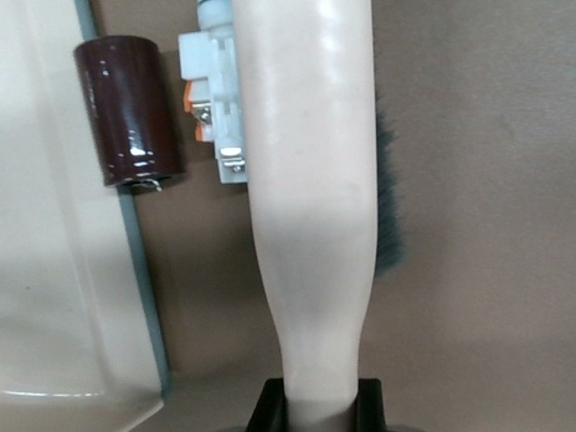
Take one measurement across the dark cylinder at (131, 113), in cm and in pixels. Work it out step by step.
Actual size ≈ 2.9 cm
Endpoints: (89, 123), (170, 104)
Size in the image = √((170 - 89)² + (123 - 104)²) = 83 px
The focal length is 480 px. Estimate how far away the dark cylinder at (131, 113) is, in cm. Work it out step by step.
Distance = focal length · actual size / size in the image = 480 · 2.9 / 83 = 16.8 cm
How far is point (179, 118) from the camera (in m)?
0.195
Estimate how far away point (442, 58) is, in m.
0.179
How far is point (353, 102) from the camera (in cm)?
12.7
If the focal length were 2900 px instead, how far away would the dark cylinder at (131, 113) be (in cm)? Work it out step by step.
Distance = focal length · actual size / size in the image = 2900 · 2.9 / 83 = 101.3 cm
